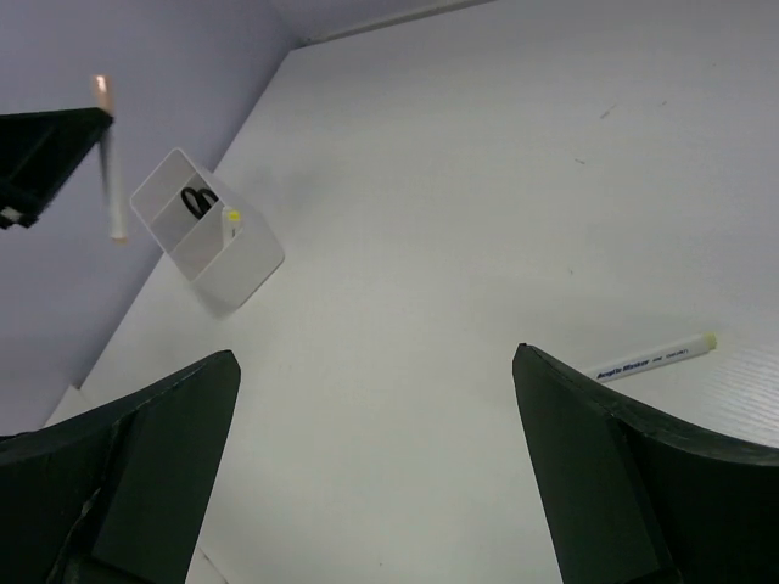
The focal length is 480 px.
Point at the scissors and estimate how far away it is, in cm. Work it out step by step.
Location: (196, 200)
Edges: (187, 188), (209, 209)
Size in the image = √((209 − 187)² + (209 − 188)²) = 30 px
Actual size ≈ 3.6 cm
Depth = focal length × actual size / size in the image = 480 × 3.6 / 30 = 57.6 cm
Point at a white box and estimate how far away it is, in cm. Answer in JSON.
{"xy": [225, 270], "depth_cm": 54.0}
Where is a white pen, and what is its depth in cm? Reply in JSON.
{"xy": [696, 346], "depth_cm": 29.0}
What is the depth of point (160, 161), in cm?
77.9
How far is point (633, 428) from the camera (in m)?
0.081
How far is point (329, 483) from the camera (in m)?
0.399
